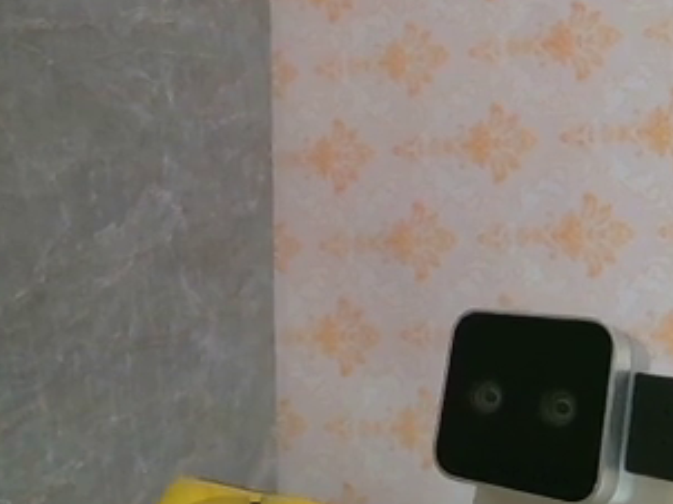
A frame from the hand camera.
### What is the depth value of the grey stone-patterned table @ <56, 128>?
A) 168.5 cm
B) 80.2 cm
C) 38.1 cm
C)

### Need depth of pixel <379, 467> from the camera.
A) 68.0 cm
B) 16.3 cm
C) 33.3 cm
A)

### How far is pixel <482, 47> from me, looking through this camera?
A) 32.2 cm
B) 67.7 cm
B)

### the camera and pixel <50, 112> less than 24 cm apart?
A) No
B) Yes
A)

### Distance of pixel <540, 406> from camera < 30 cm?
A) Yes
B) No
A)

